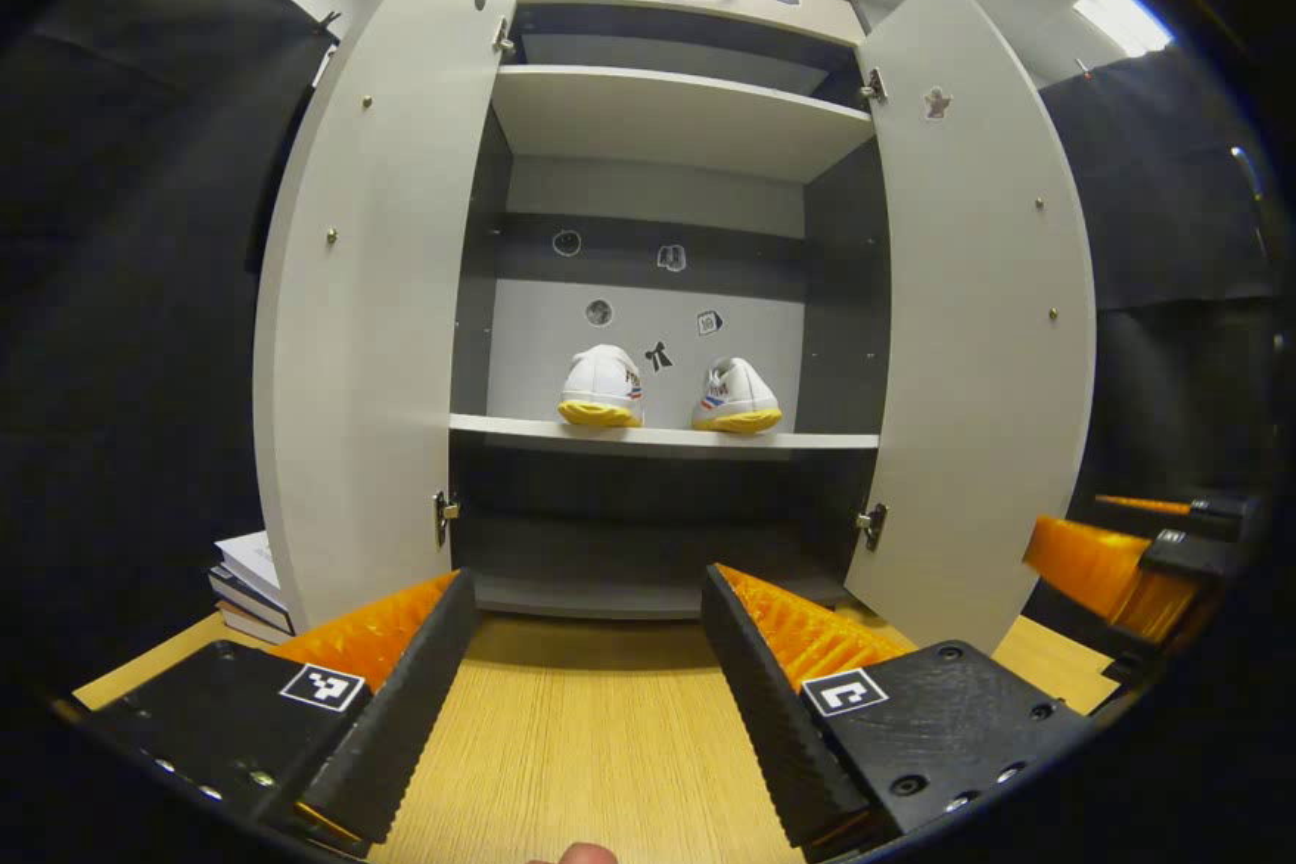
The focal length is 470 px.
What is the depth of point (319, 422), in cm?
21.5
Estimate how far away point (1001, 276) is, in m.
0.28
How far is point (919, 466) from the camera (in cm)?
38.5
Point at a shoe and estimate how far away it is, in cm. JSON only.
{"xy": [602, 392], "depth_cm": 39.2}
